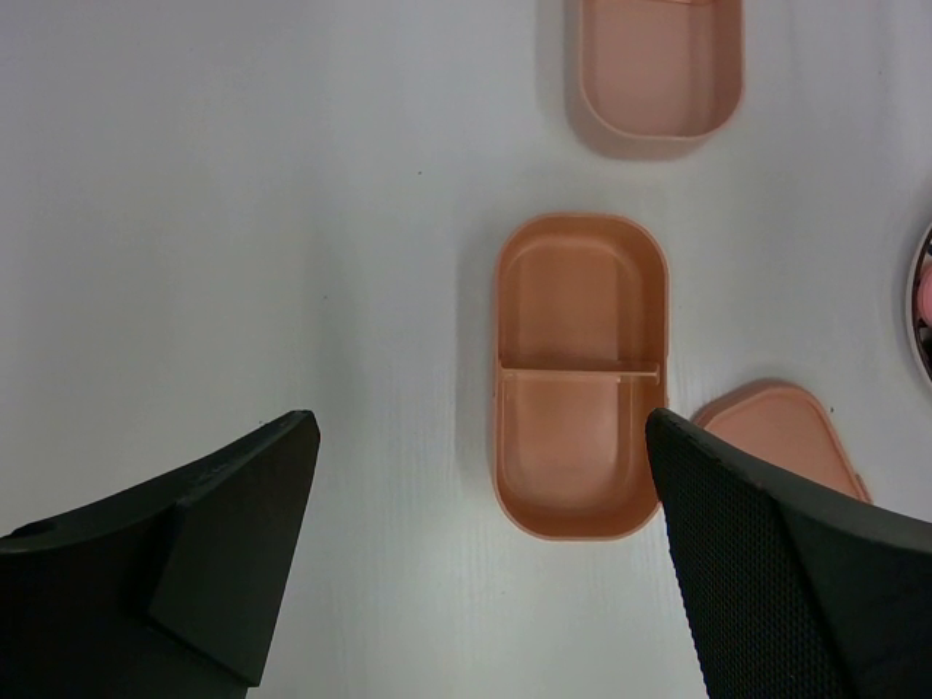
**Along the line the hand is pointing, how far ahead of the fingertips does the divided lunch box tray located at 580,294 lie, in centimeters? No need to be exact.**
18 cm

